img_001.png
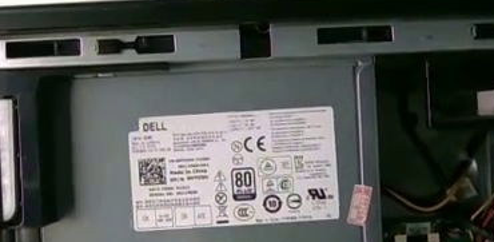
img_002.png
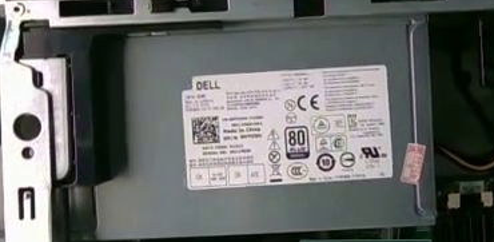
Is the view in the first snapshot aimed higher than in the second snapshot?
Yes.
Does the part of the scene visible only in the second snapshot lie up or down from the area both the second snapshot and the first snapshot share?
Down.
